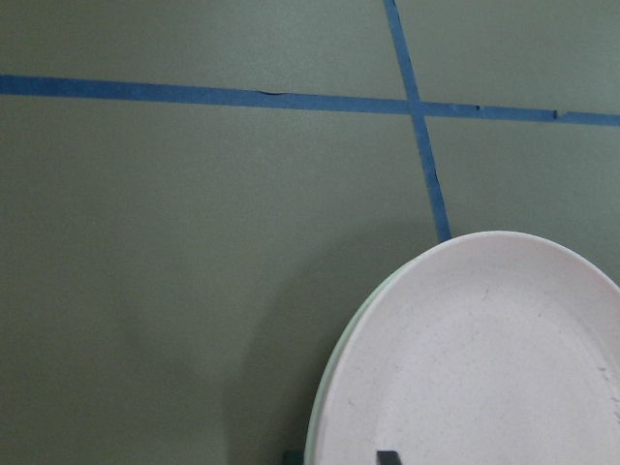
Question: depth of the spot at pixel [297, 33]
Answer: The spot at pixel [297, 33] has a depth from the camera of 27.1 centimetres.

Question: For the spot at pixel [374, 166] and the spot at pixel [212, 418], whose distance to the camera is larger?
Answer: Of the spot at pixel [374, 166] and the spot at pixel [212, 418], the one farther from the camera is the spot at pixel [374, 166].

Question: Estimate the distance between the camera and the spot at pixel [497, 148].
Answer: Measured from the camera, the spot at pixel [497, 148] is 30.6 centimetres away.

